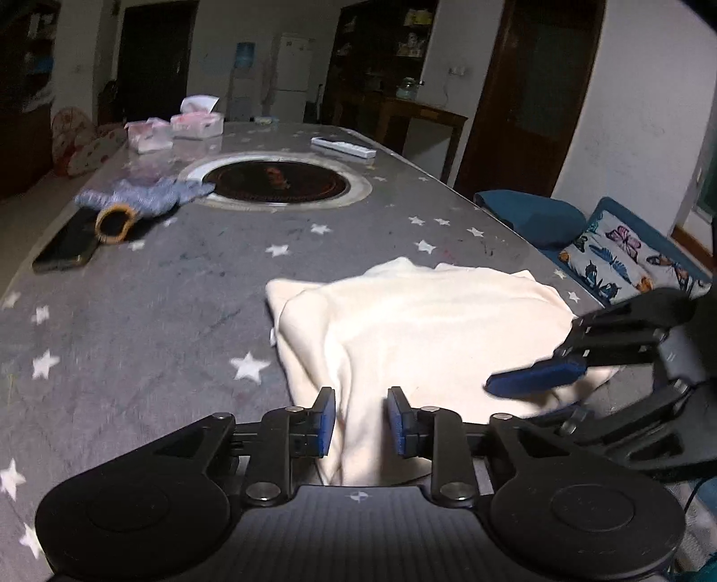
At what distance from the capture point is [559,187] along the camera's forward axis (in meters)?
1.671

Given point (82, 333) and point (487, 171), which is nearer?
point (82, 333)

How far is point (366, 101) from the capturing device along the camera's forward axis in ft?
6.695

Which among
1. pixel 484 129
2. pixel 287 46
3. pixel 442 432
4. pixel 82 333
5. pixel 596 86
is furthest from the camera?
pixel 287 46

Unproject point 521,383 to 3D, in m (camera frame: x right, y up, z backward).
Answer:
(0.094, -0.040, -0.175)

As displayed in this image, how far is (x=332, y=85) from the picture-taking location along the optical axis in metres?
3.887

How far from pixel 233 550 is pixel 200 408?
0.479 ft

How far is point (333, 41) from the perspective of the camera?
3.560 meters

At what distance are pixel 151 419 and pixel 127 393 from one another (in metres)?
0.026

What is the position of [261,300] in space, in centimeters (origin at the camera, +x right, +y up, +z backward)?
(-7.6, 1.1, -24.9)

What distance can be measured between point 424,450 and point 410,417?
1.4cm

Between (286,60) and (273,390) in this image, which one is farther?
(286,60)

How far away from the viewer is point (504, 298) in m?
0.277

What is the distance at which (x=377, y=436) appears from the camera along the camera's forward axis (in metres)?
0.157

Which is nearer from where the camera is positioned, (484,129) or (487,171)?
(484,129)

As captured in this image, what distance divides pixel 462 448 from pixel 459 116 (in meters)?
2.714

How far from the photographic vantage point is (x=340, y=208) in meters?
0.418

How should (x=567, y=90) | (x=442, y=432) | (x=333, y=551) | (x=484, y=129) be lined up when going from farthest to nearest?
(x=484, y=129) > (x=567, y=90) > (x=442, y=432) > (x=333, y=551)

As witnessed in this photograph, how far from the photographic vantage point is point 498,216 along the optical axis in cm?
119.3

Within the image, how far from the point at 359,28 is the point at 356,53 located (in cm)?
41.0

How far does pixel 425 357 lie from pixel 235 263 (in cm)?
18.5

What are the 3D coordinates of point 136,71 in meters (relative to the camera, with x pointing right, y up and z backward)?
(-2.914, 3.173, -2.690)

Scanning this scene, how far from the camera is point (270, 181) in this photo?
1.561ft
